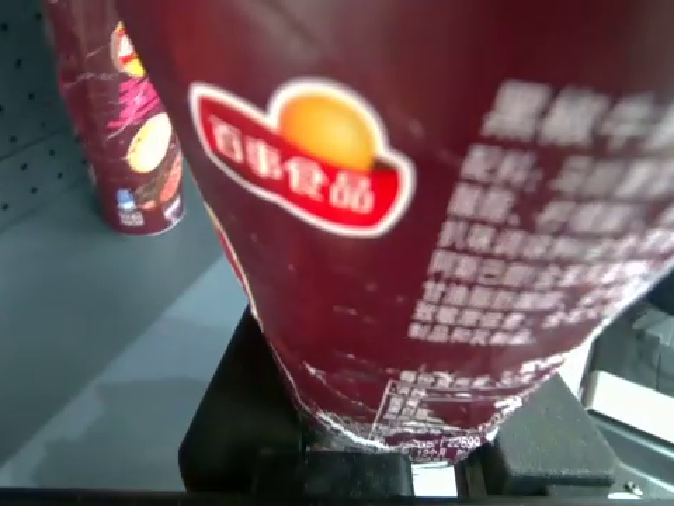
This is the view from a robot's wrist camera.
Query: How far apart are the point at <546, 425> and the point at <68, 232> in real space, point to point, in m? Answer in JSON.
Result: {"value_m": 0.373}
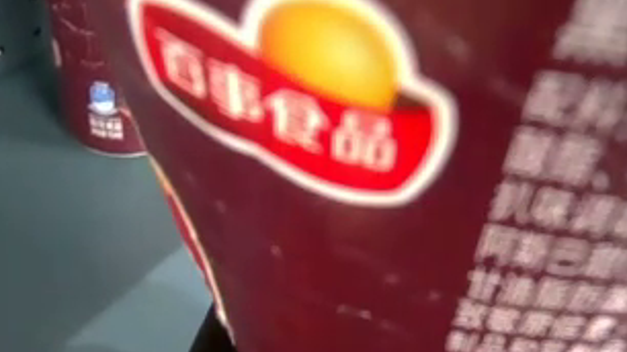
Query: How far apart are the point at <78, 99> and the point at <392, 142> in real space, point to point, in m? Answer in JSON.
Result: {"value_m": 0.323}
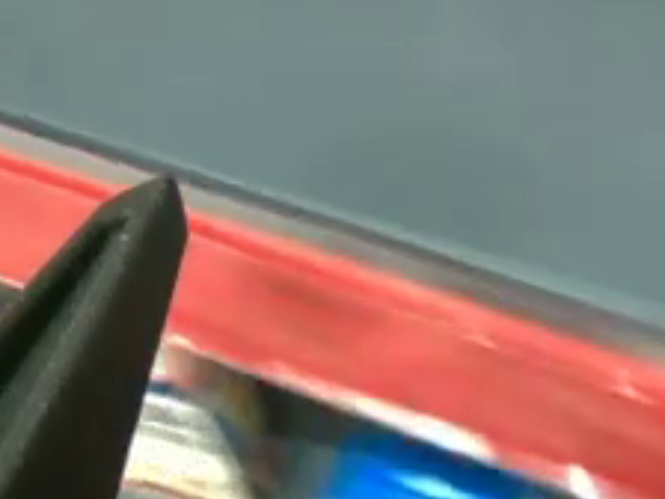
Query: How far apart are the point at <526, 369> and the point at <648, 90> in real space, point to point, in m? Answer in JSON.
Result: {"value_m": 0.101}
